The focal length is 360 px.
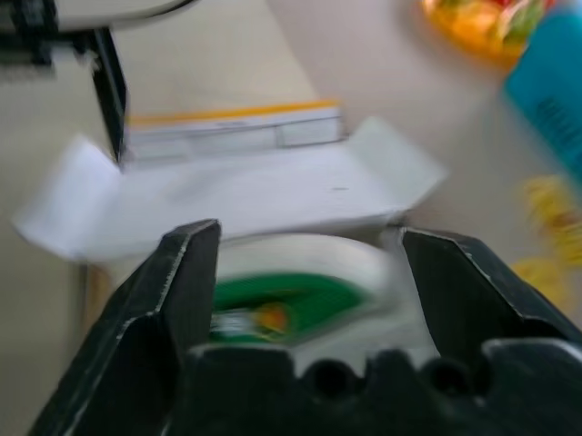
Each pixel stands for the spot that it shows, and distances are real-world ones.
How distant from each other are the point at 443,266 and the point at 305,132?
0.192 metres

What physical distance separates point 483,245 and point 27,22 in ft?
0.701

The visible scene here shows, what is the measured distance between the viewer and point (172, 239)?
75 millimetres

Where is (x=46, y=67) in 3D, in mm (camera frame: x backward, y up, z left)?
(-183, 77, 123)

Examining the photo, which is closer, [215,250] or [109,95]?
[215,250]

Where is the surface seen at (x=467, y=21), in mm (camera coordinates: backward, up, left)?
(-334, 185, -171)

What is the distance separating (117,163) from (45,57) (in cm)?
6.4

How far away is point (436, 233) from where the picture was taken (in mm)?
85

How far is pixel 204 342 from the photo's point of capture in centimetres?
7.6

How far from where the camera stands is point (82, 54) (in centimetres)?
18.1

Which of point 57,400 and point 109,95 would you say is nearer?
point 57,400

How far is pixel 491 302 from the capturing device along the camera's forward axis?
0.064 metres

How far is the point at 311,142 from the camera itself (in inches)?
9.87

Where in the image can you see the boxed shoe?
(292,295)

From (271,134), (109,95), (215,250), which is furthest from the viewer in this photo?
(271,134)

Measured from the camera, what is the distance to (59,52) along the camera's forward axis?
0.587 ft

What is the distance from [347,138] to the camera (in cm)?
25.7

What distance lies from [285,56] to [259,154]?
0.113 m
